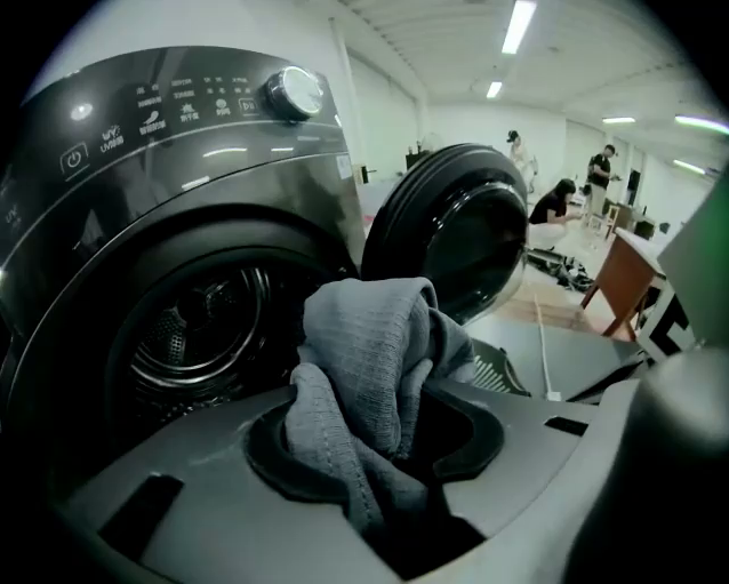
What's the distance to the surface at column 371, row 188 from the camera position? roughly 53.6 inches
Guess how far the surface at column 307, row 400 is from the lens. roughly 2.9 inches
How far into the scene is the surface at column 455, row 208, counting from the camera? roughly 8.6 inches
Tell me the distance from the viewpoint to the surface at column 285, row 161. roughly 5.4 inches
depth from camera for the surface at column 520, row 196 roughly 9.7 inches
Let me know the depth of the surface at column 441, row 273. roughly 11.3 inches
What's the range from the camera to the surface at column 325, row 207? roughly 8.2 inches
